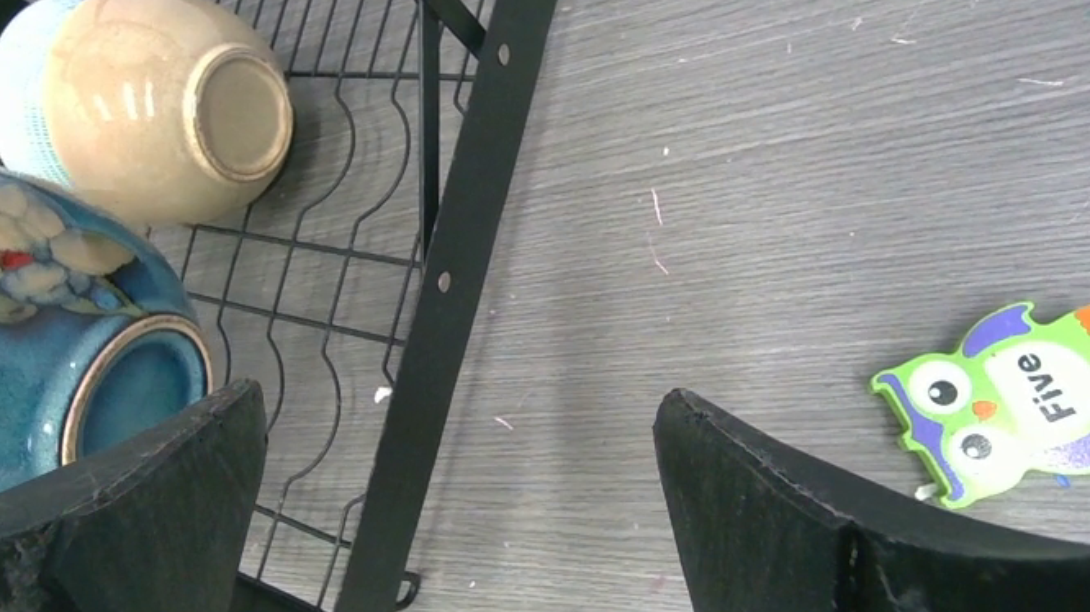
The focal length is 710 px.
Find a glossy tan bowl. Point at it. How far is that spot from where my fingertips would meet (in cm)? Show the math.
Where the fingertips would meet: pixel (458, 404), depth ≈ 14.9 cm
Glossy tan bowl: pixel (166, 89), depth ≈ 29.1 cm
Ahead = object depth - fingertip depth = 29.1 - 14.9 = 14.2 cm
Right of the fingertips ≈ -12.4 cm
Down from the fingertips ≈ -11.3 cm
Distance = √(ahead² + right² + down²) = √(14.2² + (-12.4)² + (-11.3)²) = 22.0 cm
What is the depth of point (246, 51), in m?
0.311
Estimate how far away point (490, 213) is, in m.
0.297
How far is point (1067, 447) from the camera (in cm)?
21.2
